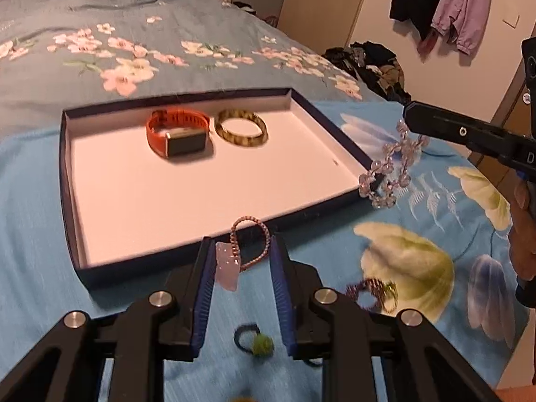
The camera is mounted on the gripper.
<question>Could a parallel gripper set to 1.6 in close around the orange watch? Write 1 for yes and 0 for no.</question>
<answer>0</answer>
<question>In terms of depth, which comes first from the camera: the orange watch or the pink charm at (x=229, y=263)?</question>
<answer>the pink charm</answer>
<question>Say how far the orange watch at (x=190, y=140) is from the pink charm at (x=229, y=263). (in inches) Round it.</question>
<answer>7 in</answer>
